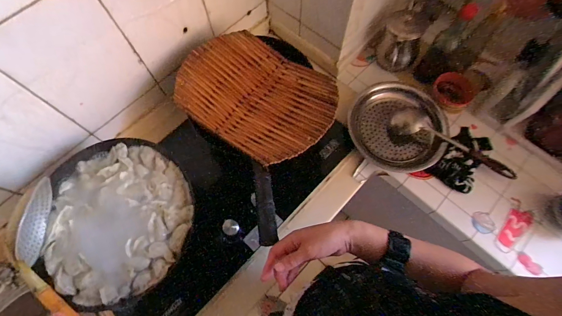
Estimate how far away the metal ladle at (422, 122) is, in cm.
75.3
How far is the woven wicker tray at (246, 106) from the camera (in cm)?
67.3
